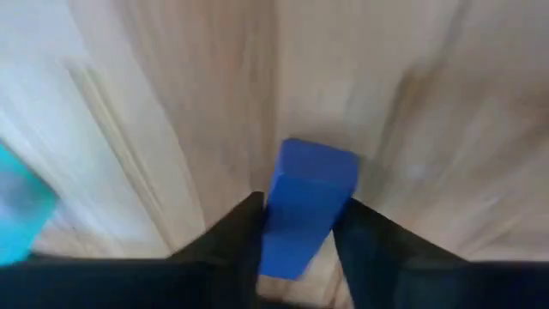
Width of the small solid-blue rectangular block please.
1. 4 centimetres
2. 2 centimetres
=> 2. 2 centimetres
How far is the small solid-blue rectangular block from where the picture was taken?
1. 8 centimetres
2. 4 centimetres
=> 1. 8 centimetres
